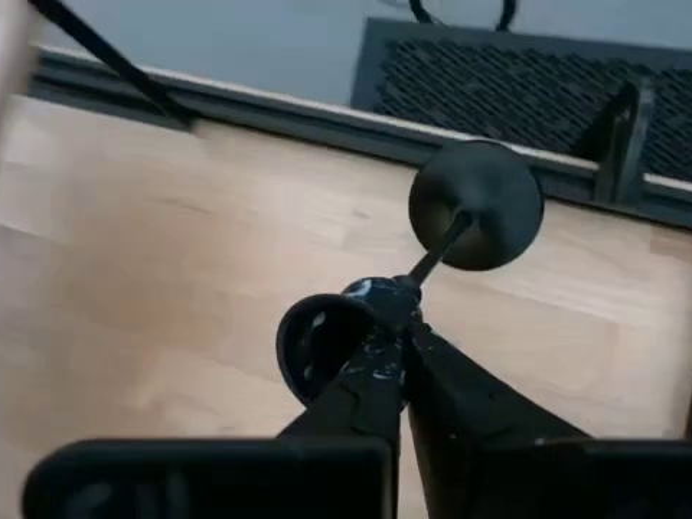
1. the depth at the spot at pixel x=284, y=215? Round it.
32 centimeters
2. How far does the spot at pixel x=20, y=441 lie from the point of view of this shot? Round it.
32 centimeters
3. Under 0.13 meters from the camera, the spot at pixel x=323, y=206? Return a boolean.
false
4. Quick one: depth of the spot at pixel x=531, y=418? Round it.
6 centimeters
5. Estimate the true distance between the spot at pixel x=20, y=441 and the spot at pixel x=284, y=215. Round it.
24 centimeters
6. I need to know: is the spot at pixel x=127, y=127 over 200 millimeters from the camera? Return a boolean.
true
